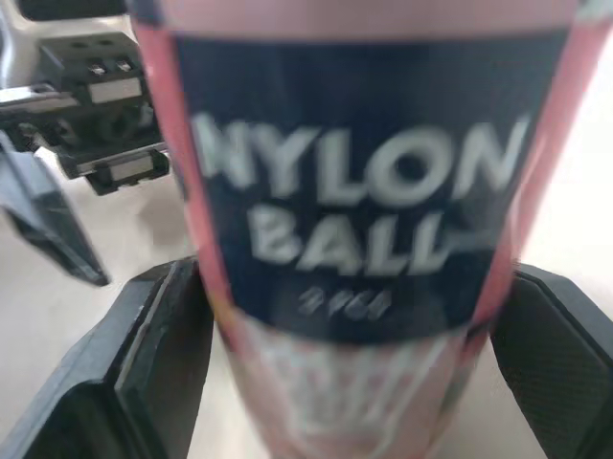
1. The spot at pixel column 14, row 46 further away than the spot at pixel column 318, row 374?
Yes.
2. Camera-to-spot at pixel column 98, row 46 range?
Somewhere near 14.9 centimetres.
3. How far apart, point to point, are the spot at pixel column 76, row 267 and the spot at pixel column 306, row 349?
Somewhere around 10.8 centimetres.
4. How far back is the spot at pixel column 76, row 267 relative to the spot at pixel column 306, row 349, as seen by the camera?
Around 7.2 centimetres, I think.
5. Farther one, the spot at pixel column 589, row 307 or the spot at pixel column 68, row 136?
The spot at pixel column 68, row 136 lies farther out.
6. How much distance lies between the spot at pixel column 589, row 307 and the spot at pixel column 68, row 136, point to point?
Approximately 17.6 centimetres.
